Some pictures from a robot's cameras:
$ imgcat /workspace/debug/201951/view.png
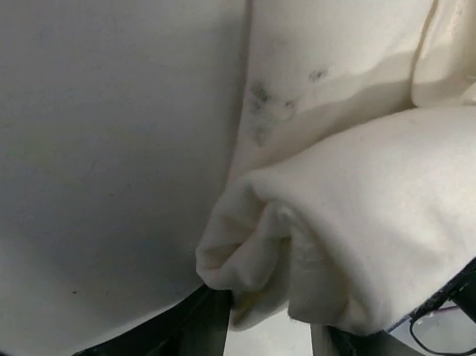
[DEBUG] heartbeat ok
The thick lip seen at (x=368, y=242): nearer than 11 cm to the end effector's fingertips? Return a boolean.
true
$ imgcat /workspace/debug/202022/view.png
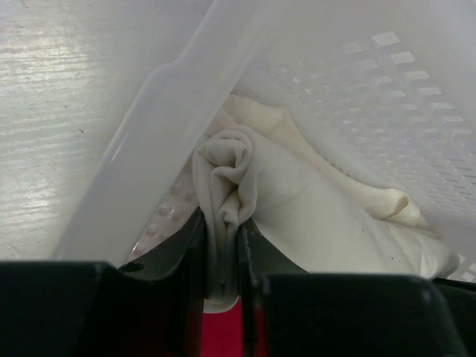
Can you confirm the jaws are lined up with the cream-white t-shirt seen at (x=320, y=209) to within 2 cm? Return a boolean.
false
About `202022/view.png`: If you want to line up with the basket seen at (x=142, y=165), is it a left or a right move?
left
